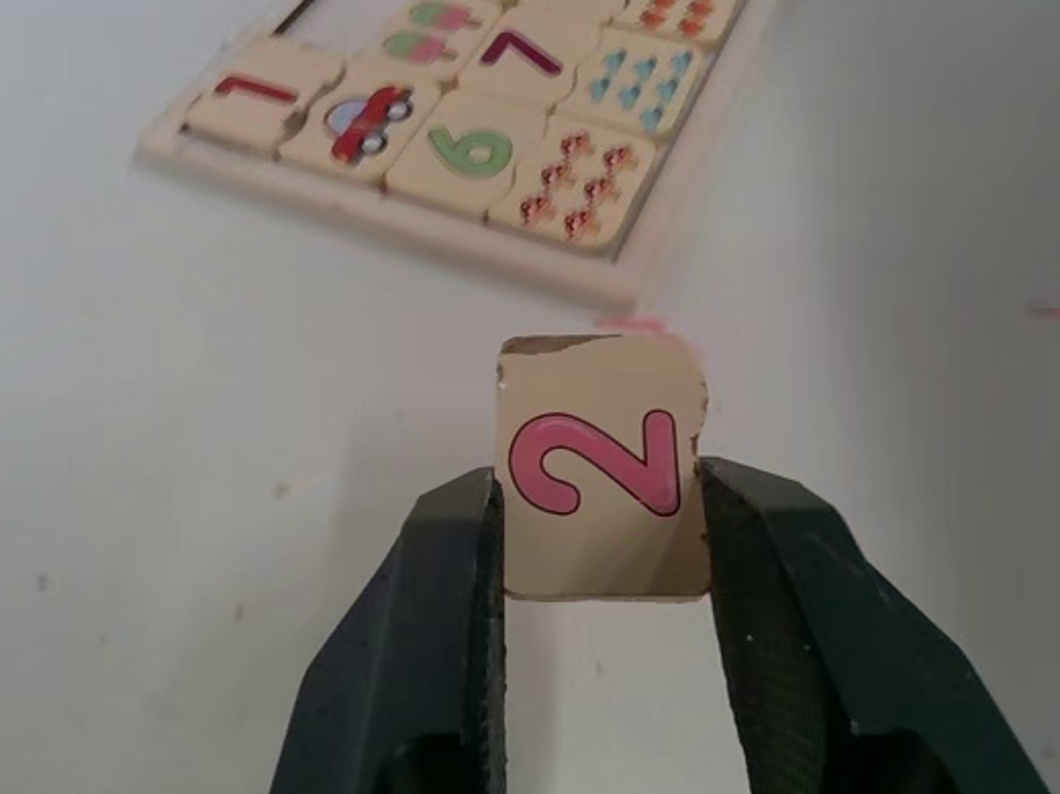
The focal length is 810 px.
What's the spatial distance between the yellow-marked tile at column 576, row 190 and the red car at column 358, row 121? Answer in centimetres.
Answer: The straight-line distance between the yellow-marked tile at column 576, row 190 and the red car at column 358, row 121 is 5.5cm.
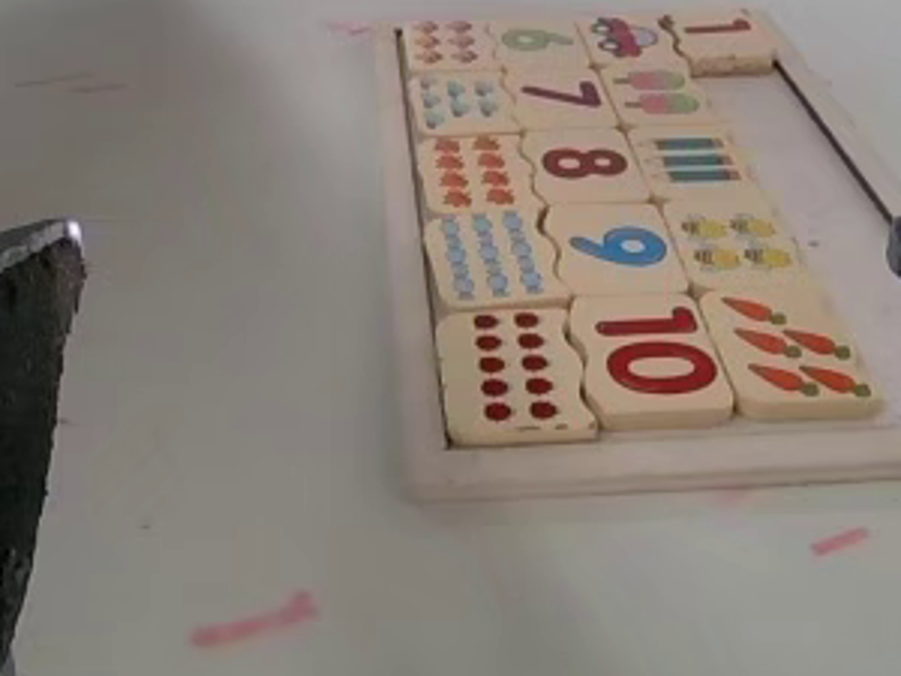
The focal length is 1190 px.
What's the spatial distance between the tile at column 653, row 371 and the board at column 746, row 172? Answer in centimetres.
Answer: The straight-line distance between the tile at column 653, row 371 and the board at column 746, row 172 is 8.3cm.
